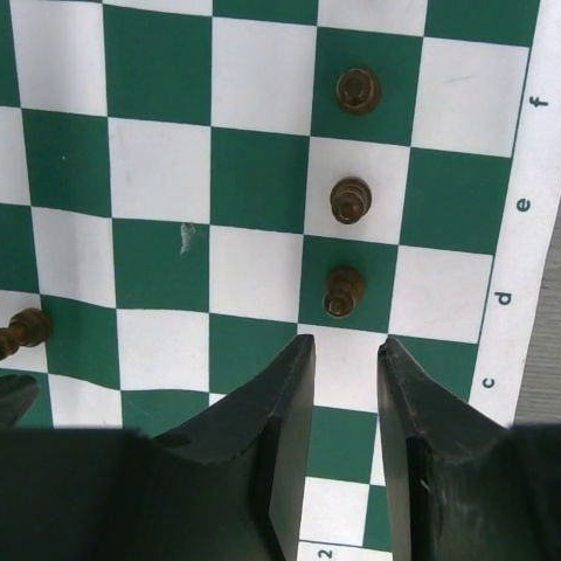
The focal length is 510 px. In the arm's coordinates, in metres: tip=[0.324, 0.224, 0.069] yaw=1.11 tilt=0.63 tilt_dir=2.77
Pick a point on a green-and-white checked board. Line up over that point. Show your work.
Green-and-white checked board: pixel (137, 139)
Where the gripper would land: (350, 312)
Offset right in the image ≈ -0.081 m
Offset up in the image ≈ 0.061 m
Image right, in the arm's axes = (cos(yaw), sin(yaw)) = (cos(1.11), sin(1.11)) = (0.445, 0.896)
Image up, in the arm's axes = (-sin(yaw), cos(yaw)) = (-0.896, 0.445)
Move = offset right × image right + offset up × image up = -0.081 × (0.445, 0.896) + 0.061 × (-0.896, 0.445) = (-0.091, -0.045) m
Goal = tip + move = (0.324, 0.224) + (-0.091, -0.045) = (0.233, 0.179) m
Length of the move = √((-0.091)² + (-0.045)²) = 0.102 m
Already lined up (within 0.02 m)? 0.102 ≥ 0.02, so no
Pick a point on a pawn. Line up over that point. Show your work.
Pawn: pixel (26, 332)
Where the gripper would land: (350, 312)
Offset right in the image ≈ -0.131 m
Offset up in the image ≈ -0.013 m
Image right, in the arm's axes = (cos(yaw), sin(yaw)) = (cos(1.11), sin(1.11)) = (0.445, 0.896)
Image up, in the arm's axes = (-sin(yaw), cos(yaw)) = (-0.896, 0.445)
Move = offset right × image right + offset up × image up = -0.131 × (0.445, 0.896) + (-0.013) × (-0.896, 0.445) = (-0.047, -0.123) m
Goal = tip + move = (0.324, 0.224) + (-0.047, -0.123) = (0.277, 0.101) m
Length of the move = √((-0.047)² + (-0.123)²) = 0.132 m
Already lined up (within 0.02 m)? 0.132 ≥ 0.02, so no
